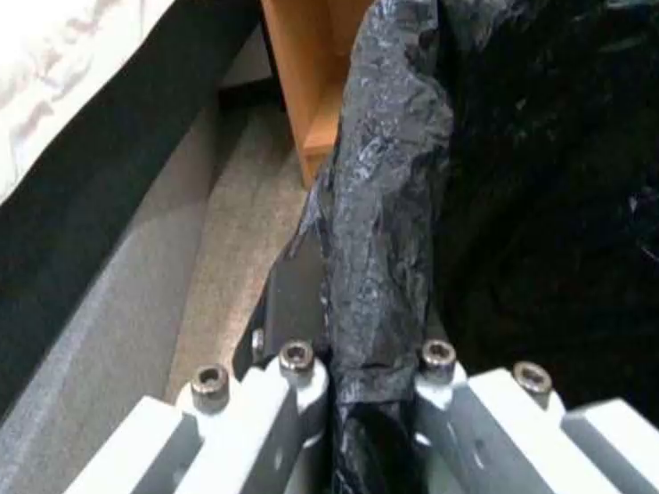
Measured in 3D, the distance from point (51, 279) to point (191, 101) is 31 centimetres.
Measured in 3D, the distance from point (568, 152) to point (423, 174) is 11 centimetres.
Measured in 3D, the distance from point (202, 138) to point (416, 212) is 84 centimetres.
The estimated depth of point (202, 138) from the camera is 88 centimetres.
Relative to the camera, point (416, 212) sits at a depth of 10 centimetres.
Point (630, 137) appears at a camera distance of 18 centimetres.
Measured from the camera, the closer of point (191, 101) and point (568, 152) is point (568, 152).
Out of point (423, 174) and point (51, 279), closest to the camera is point (423, 174).
